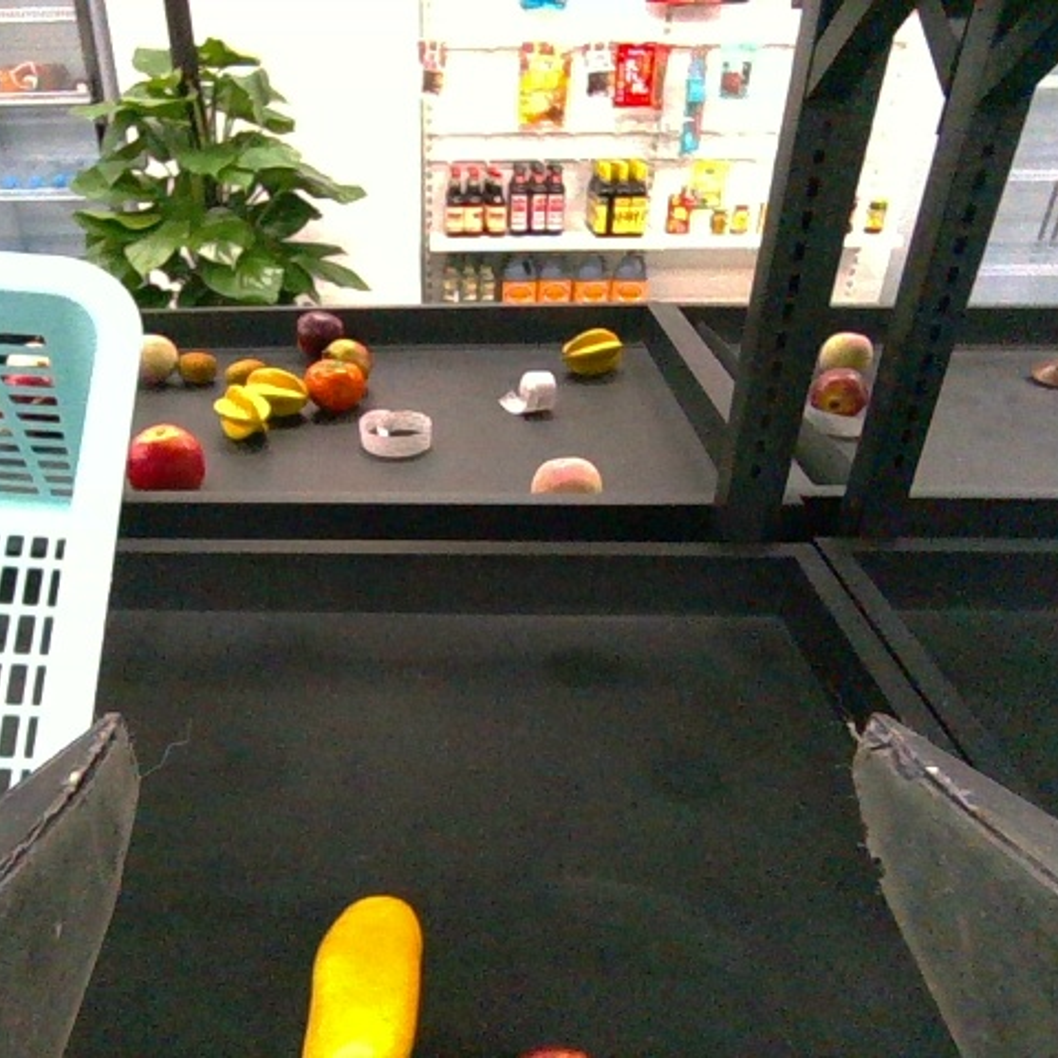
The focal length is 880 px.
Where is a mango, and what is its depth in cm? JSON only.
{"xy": [364, 981], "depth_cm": 48.0}
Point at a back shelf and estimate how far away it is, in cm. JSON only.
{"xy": [448, 474], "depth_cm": 109.5}
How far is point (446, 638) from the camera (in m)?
0.816
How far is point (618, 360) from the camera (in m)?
1.364
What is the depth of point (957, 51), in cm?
69.0
